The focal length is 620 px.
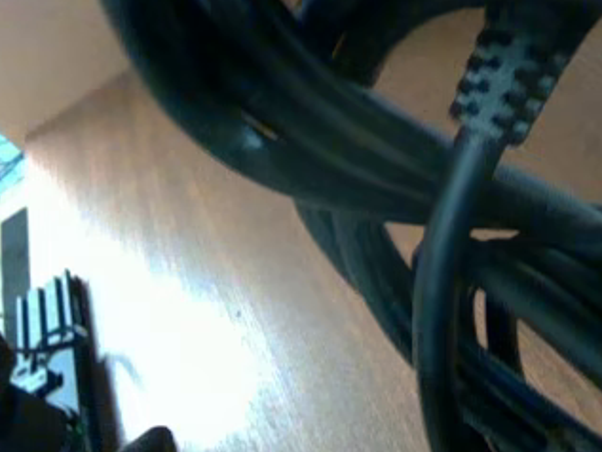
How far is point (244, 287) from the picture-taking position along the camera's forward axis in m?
0.54

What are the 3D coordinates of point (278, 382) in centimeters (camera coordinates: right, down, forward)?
(-1.6, 11.8, 46.6)

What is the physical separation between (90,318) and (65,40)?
1.406 ft

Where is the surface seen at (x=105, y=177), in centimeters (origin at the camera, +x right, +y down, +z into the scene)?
(-22.8, -5.7, 75.4)

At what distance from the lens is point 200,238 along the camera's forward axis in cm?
60.9

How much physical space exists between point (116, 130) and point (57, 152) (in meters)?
0.09

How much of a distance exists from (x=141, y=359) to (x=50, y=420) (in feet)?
0.31

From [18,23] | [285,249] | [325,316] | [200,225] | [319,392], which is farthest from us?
[18,23]

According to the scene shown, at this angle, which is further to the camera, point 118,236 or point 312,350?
point 118,236

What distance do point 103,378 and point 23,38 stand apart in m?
0.51

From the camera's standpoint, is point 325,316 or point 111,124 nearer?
point 325,316

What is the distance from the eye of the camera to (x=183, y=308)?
22.05 inches

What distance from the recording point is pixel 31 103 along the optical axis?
0.89 meters

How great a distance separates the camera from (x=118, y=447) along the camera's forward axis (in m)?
0.50

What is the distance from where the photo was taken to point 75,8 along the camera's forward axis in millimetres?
833

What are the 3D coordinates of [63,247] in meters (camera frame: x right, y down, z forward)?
(-0.258, 0.025, 0.702)

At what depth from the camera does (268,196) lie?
60.2 centimetres

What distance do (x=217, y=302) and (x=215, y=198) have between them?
0.433 ft

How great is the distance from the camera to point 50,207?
0.77 metres

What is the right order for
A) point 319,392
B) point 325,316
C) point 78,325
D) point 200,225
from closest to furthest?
point 319,392, point 325,316, point 78,325, point 200,225

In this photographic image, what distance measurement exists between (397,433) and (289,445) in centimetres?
8.0

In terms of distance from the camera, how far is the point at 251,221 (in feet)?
1.94

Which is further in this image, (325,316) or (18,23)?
(18,23)
